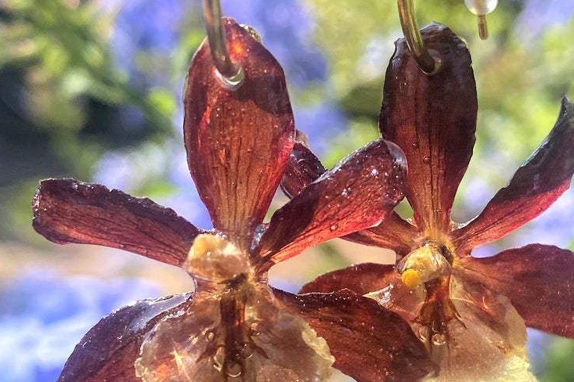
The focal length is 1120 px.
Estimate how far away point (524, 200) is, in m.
0.098
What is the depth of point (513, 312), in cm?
9.9
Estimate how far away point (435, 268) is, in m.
0.098
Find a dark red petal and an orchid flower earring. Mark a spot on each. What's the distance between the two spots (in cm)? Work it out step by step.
Dark red petal: at (239, 132), depth ≈ 9.6 cm
Orchid flower earring: at (233, 313), depth ≈ 9.6 cm
Difference in the image plane ≈ 1.5 cm
Depth difference = 9.6 - 9.6 = 0.0 cm
Distance = sqrt(difference in the image plane^2 + depth difference^2) = sqrt(1.5^2 + 0.0^2) = 1.5 cm
